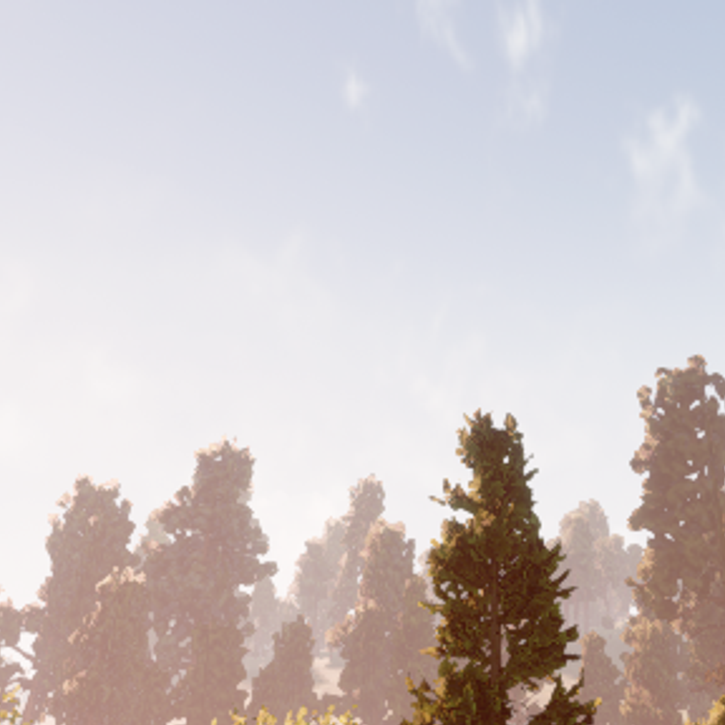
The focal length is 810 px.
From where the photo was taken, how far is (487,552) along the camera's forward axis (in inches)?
1100

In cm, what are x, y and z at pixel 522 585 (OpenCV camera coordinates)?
(557, 757, 2653)

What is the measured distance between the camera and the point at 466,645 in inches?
1019

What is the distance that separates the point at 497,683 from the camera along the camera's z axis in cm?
2490

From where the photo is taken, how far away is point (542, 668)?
2616 cm

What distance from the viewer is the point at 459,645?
2621cm

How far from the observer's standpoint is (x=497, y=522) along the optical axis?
1113 inches

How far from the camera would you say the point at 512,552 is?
94.2ft

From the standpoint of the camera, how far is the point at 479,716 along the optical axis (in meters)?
25.3

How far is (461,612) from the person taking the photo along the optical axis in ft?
92.3

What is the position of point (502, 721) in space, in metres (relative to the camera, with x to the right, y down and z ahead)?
(4.82, 12.00, 26.20)
